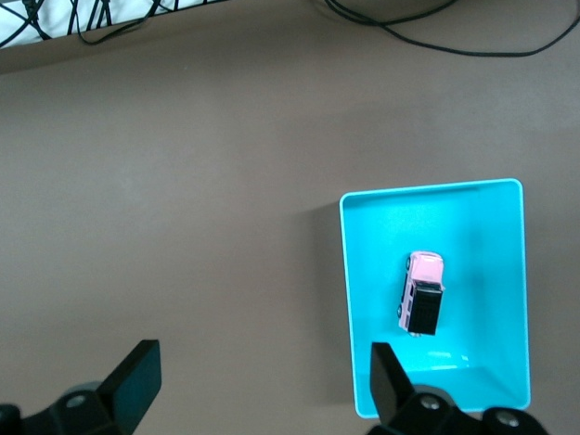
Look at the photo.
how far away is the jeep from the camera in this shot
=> 21.0 inches
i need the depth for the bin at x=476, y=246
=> 22.5 inches
